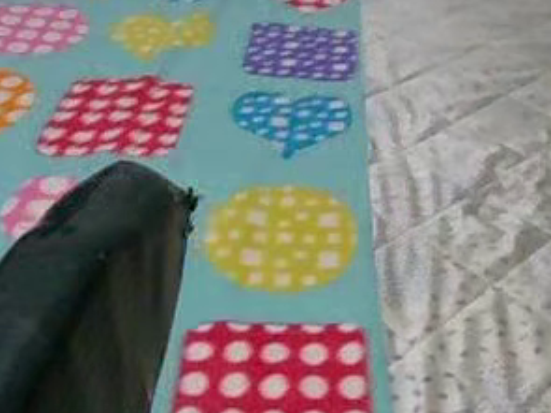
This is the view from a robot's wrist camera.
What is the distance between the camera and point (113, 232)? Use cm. 7.8 cm
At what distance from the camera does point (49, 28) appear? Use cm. 91.4 cm
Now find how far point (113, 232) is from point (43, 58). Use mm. 836 mm
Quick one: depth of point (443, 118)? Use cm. 81.0 cm
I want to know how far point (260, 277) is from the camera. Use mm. 615 mm
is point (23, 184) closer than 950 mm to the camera Yes
